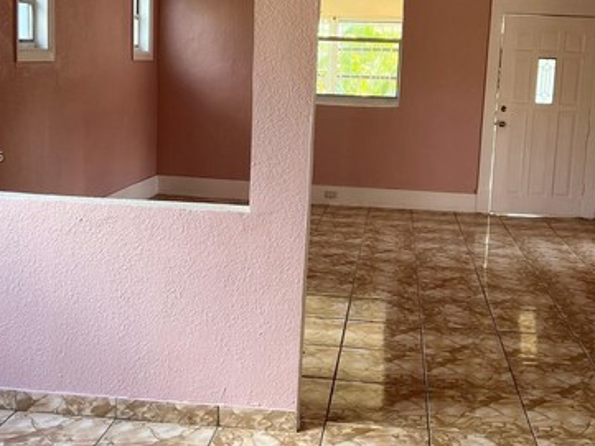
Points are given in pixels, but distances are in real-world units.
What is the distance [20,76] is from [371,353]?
2.74 metres

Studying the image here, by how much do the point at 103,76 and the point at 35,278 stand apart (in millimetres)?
3253

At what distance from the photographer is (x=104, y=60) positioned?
5778 mm

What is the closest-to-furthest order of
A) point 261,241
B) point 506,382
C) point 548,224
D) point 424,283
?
point 261,241
point 506,382
point 424,283
point 548,224

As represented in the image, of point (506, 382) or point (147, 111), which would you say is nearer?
point (506, 382)

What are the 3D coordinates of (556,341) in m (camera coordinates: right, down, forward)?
(1.35, 0.62, 3.89)

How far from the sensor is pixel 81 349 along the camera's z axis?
2.93m

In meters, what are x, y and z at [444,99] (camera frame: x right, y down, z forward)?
(1.38, -1.17, 6.87)

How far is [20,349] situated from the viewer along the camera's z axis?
2966mm

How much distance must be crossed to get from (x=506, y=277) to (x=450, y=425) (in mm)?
2197

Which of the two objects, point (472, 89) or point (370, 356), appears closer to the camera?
point (370, 356)

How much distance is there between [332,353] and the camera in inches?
144

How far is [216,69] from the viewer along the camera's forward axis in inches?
278

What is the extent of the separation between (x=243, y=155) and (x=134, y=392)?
4471mm

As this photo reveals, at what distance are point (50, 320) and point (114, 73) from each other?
3536mm

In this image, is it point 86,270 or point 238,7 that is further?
point 238,7

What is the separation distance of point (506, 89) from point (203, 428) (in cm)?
491

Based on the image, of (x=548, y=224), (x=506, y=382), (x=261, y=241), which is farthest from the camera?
(x=548, y=224)

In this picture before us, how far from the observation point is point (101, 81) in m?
5.77

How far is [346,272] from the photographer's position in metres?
5.02

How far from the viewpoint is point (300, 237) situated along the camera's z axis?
2.72m

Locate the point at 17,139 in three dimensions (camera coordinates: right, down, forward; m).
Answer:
(-1.73, -0.52, 4.60)

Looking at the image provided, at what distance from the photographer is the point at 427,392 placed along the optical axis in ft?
10.7
